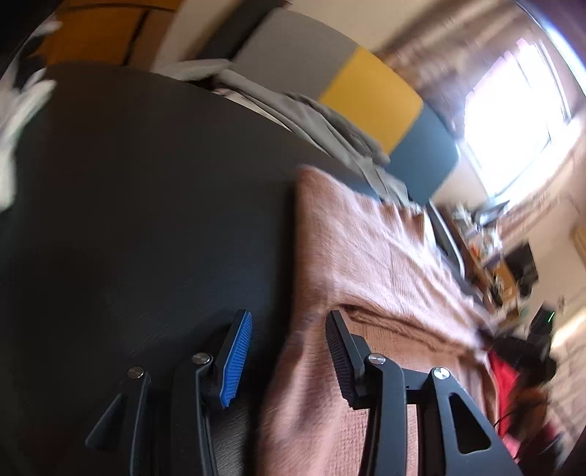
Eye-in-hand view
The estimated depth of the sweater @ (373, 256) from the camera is 7.9 in.
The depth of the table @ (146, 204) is 5.0 in.
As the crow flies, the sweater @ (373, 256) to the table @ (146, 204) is 7.5 in.
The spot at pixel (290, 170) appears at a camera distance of 10.3 in.
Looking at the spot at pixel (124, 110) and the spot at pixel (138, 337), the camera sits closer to the spot at pixel (138, 337).
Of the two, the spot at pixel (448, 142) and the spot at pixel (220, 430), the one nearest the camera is the spot at pixel (220, 430).
